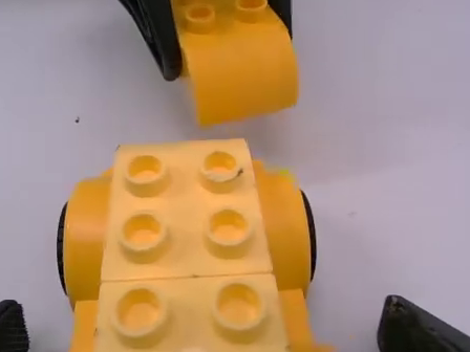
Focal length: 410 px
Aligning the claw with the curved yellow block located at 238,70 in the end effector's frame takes 11 mm right and 47 mm up.
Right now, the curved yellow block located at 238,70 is 69 mm from the gripper tips.
